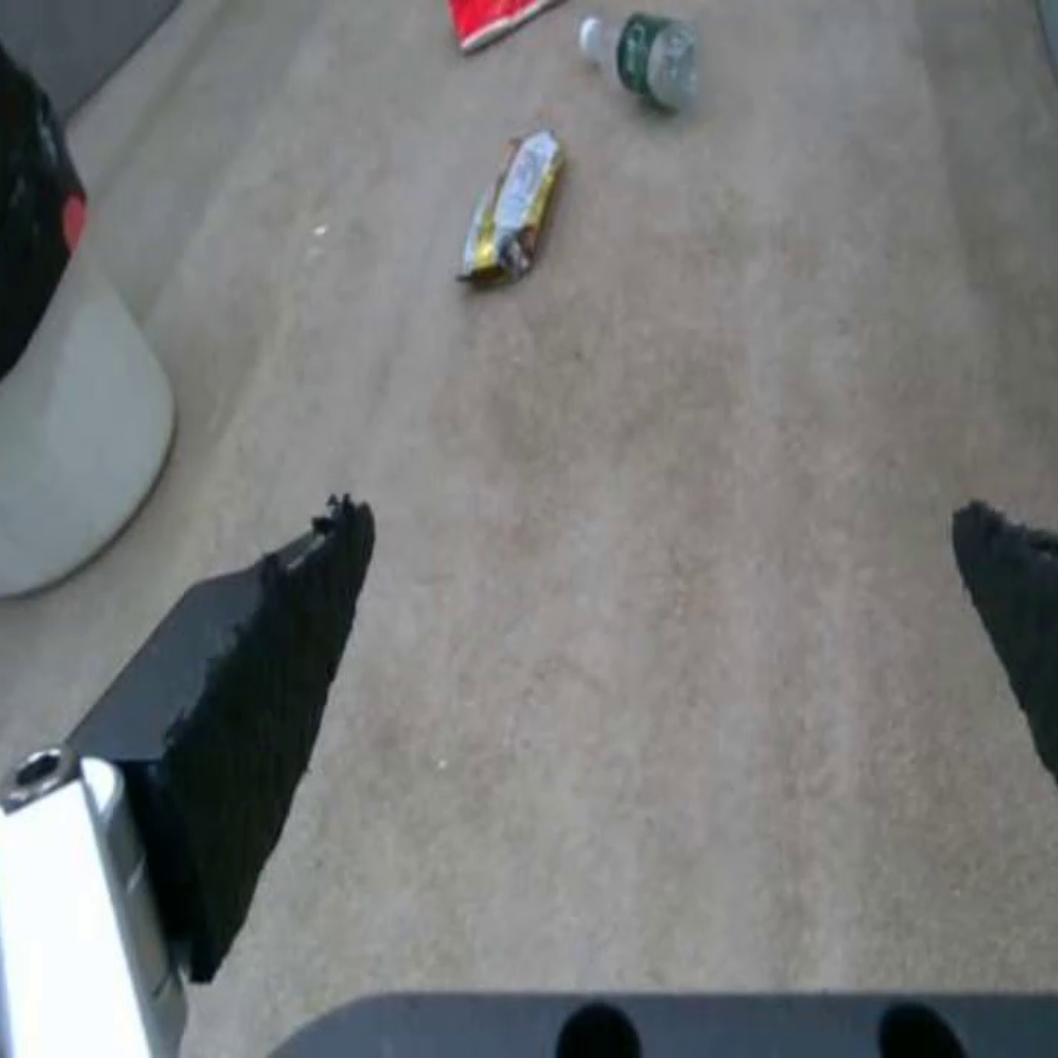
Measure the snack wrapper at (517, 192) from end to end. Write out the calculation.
Actual size ≈ 15.1 cm
Endpoints: (489, 284), (536, 132)
Apparent size = √((536 − 489)² + (284 − 132)²) = 159 px
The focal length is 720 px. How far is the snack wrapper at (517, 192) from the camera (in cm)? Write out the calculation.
Depth = focal length × actual size ÷ apparent size = 720 × 15.1 ÷ 159 = 68.4 cm
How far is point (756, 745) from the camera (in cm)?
41.4
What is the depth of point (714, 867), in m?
0.387
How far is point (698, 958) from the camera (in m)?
0.367
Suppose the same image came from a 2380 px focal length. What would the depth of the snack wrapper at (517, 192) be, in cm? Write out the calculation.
Depth = focal length × actual size ÷ apparent size = 2380 × 15.1 ÷ 159 = 226.0 cm
